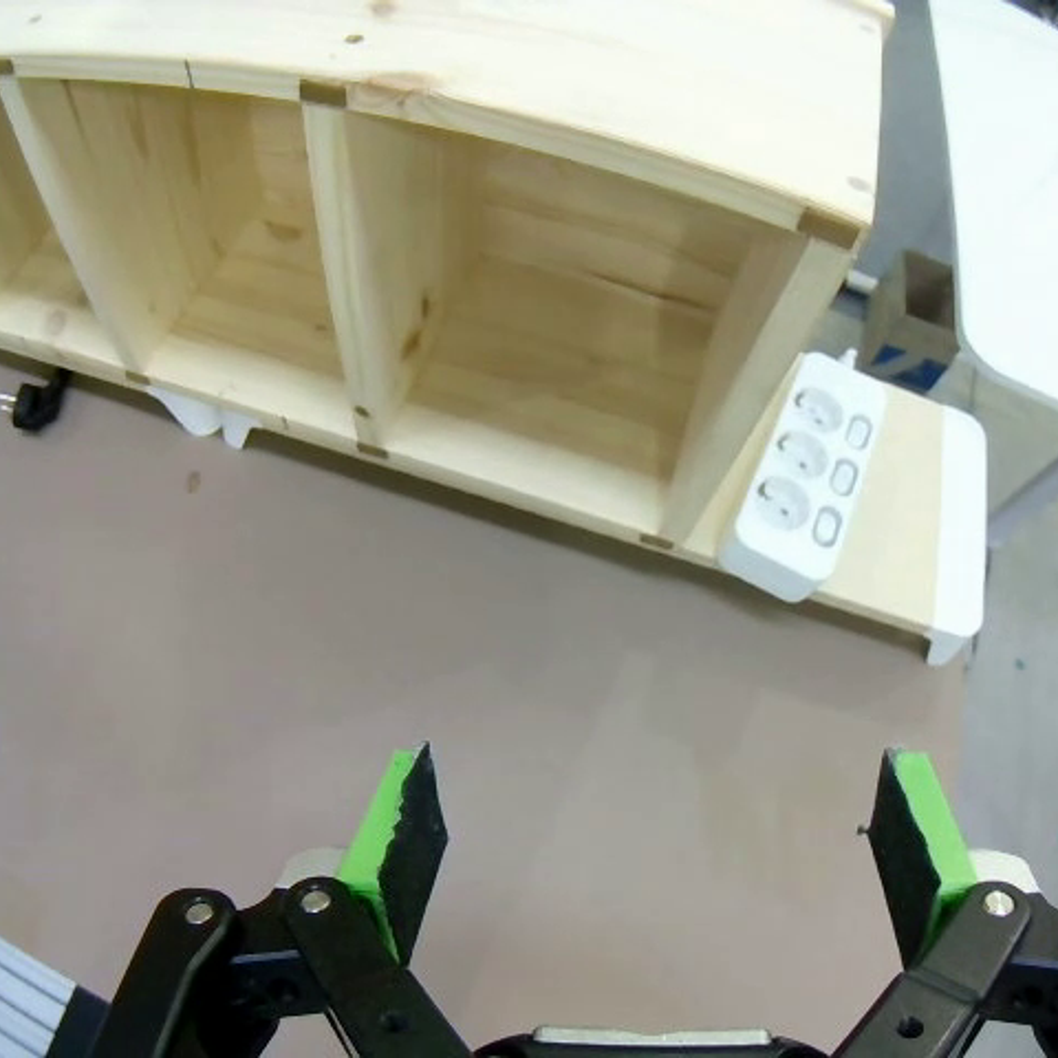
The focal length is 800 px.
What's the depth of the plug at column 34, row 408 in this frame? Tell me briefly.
The distance between the lens and the plug at column 34, row 408 is 503 millimetres.
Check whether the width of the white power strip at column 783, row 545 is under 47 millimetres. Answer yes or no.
no
